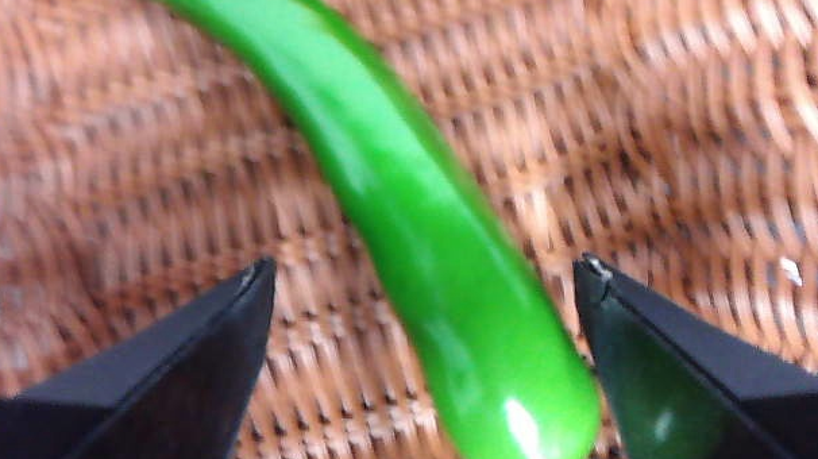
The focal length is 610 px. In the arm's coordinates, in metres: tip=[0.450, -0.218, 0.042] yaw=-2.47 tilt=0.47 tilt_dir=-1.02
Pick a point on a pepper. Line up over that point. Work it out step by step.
Pepper: at (392, 166)
Spot straight below the gripper: (426, 275)
Offset right in the picture ≈ -0.007 m
Offset up in the picture ≈ 0.022 m
Picture right, in the arm's axes = (cos(yaw), sin(yaw)) = (cos(-2.47), sin(-2.47)) = (-0.783, -0.622)
Picture up, in the arm's axes = (-sin(yaw), cos(yaw)) = (0.622, -0.783)
Move = offset right × picture right + offset up × picture up = -0.007 × (-0.783, -0.622) + 0.022 × (0.622, -0.783) = (0.019, -0.013) m
Target = tip + move = (0.450, -0.218) + (0.019, -0.013) = (0.469, -0.231) m
Distance to move = √(0.019² + (-0.013)²) = 0.023 m
Lined up before the move (within 0.02 m)? 0.023 ≥ 0.02, so no
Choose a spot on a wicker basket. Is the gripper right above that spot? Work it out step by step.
Wicker basket: at (687, 97)
Spot straight below the gripper: (426, 275)
Offset right in the picture ≈ 0.055 m
Offset up in the picture ≈ 0.038 m
Picture right, in the arm's axes = (cos(yaw), sin(yaw)) = (cos(-2.47), sin(-2.47)) = (-0.783, -0.622)
Picture up, in the arm's axes = (-sin(yaw), cos(yaw)) = (0.622, -0.783)
Move = offset right × picture right + offset up × picture up = 0.055 × (-0.783, -0.622) + 0.038 × (0.622, -0.783) = (-0.019, -0.064) m
Target = tip + move = (0.450, -0.218) + (-0.019, -0.064) = (0.431, -0.282) m
Distance to move = √((-0.019)² + (-0.064)²) = 0.067 m
Lined up (within 0.02 m)? 0.067 ≥ 0.02, so no
